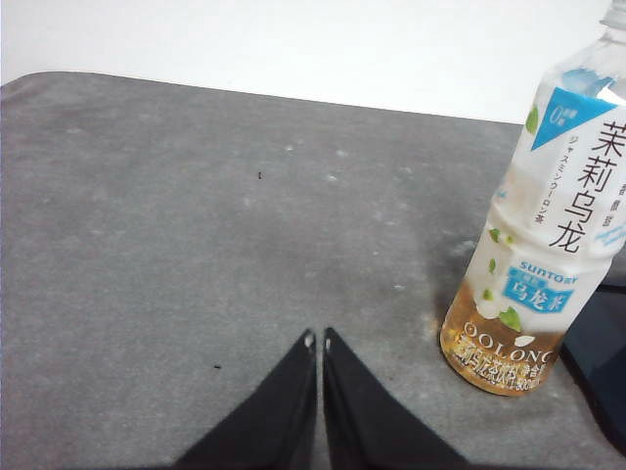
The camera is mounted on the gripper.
Question: Compute the depth of the spot at (x=71, y=326) in camera coordinates. No need to be exact.
Answer: ~26 centimeters.

Question: Give the depth of the jasmine oolong bottle seen at (x=542, y=235) relative to the camera. No need to be exact.
Answer: ~20 centimeters.

Question: Now find how far the jasmine oolong bottle seen at (x=542, y=235) is from the spot at (x=445, y=150). No need to be exact.
Answer: ~40 centimeters.

